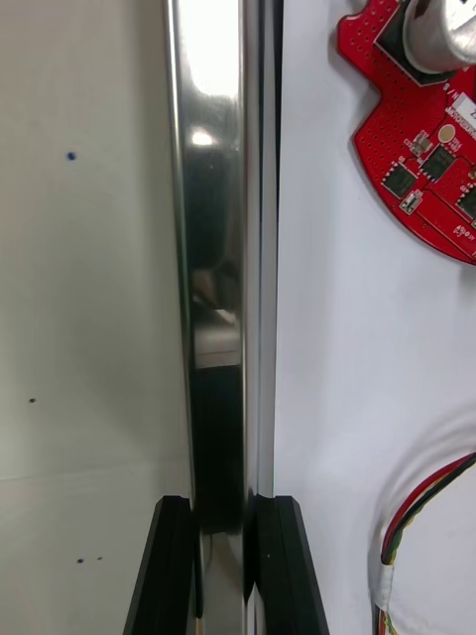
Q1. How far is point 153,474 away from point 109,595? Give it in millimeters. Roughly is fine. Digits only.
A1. 54

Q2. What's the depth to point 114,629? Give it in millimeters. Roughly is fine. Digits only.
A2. 142

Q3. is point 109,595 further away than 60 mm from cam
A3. yes

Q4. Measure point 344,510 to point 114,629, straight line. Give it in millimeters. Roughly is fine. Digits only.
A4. 95

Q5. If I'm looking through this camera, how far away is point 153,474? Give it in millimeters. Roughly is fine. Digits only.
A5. 122

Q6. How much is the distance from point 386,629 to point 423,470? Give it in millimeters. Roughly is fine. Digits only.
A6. 73

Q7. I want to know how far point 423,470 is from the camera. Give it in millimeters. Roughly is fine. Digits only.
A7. 132

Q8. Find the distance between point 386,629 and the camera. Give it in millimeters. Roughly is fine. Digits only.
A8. 152

